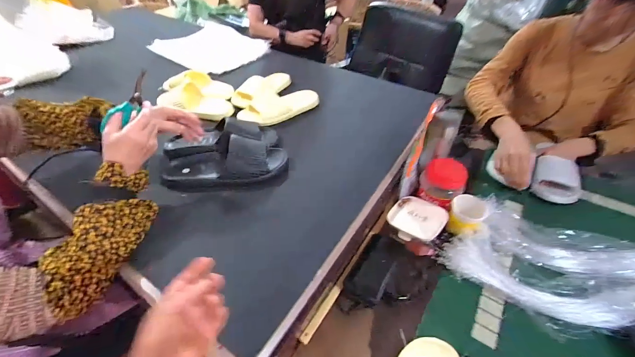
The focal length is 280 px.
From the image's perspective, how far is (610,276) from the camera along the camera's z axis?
0.64 meters

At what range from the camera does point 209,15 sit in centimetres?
176.7

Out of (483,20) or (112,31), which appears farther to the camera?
(483,20)

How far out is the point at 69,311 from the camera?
0.41 meters

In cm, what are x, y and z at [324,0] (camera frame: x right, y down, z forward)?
(3.7, -89.7, 140.2)

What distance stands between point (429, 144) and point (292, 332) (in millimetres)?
499

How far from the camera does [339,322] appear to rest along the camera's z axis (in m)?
0.50

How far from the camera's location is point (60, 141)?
0.60 meters

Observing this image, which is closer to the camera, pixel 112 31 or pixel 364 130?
pixel 364 130

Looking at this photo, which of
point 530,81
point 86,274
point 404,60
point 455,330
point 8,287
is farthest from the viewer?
point 404,60

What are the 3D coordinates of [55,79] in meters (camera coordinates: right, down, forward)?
(-0.939, -0.356, 0.997)

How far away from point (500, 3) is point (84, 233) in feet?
7.84

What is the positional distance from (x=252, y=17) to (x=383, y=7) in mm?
636

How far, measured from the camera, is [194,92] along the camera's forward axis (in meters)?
0.84

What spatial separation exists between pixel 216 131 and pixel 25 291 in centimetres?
45.9

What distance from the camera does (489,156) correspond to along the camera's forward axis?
0.82 m

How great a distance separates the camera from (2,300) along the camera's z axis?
0.36m

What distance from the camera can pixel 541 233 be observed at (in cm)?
60.5

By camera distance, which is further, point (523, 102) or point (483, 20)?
point (483, 20)

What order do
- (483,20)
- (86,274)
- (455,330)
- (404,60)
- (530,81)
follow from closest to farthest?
(86,274) < (455,330) < (530,81) < (404,60) < (483,20)

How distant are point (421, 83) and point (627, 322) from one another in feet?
3.28

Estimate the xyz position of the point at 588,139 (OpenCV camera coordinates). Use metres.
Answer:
(0.777, -0.113, 0.799)

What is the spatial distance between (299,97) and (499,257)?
0.65 metres
